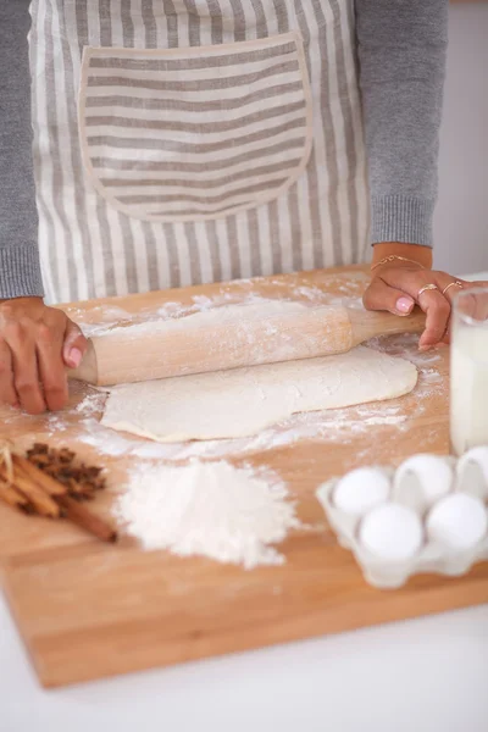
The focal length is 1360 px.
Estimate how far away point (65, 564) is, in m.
0.984
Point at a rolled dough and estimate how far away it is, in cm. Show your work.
Location: (254, 395)
Endpoints: (103, 420), (415, 371)
Span in the image = √((415 − 103)² + (420 − 371)²) = 316 px
Physical span ≈ 28.6 cm
Depth = focal length × physical span / span in the image = 1360 × 28.6 / 316 = 123.1 cm
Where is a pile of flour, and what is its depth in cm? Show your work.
Location: (208, 511)
Endpoints: (120, 499), (298, 523)
Span in the image = √((298 − 120)² + (523 − 499)²) = 180 px
Physical span ≈ 13.4 cm
Depth = focal length × physical span / span in the image = 1360 × 13.4 / 180 = 101.2 cm
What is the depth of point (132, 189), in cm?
148.4
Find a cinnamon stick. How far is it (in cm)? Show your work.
Location: (87, 519)
Endpoints: (56, 497), (116, 539)
Span in the image = √((116 − 56)² + (539 − 497)²) = 73 px
Physical span ≈ 5.5 cm
Depth = focal length × physical span / span in the image = 1360 × 5.5 / 73 = 102.5 cm
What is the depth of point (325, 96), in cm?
152.5
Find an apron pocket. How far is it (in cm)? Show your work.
Location: (194, 126)
Endpoints: (82, 140), (311, 111)
Span in the image = √((311 − 82)² + (140 − 111)²) = 231 px
Physical span ≈ 24.9 cm
Depth = focal length × physical span / span in the image = 1360 × 24.9 / 231 = 146.6 cm
